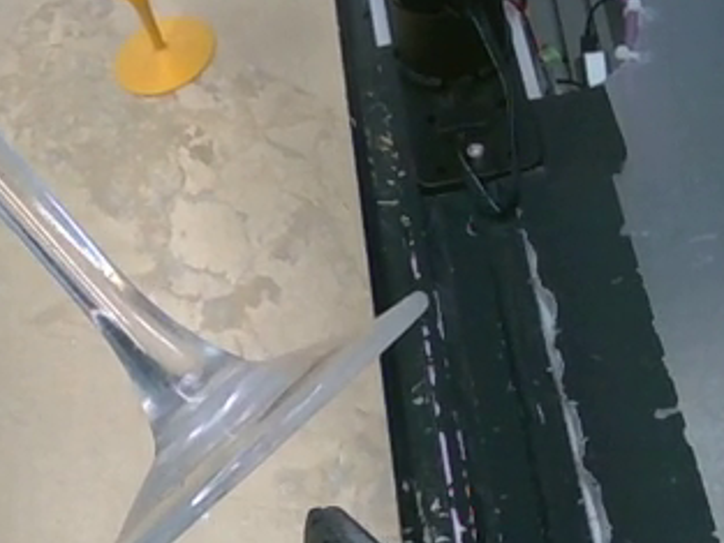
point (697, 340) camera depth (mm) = 502
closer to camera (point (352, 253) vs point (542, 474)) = point (542, 474)
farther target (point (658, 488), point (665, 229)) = point (665, 229)
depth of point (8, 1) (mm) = 775
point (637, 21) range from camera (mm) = 626
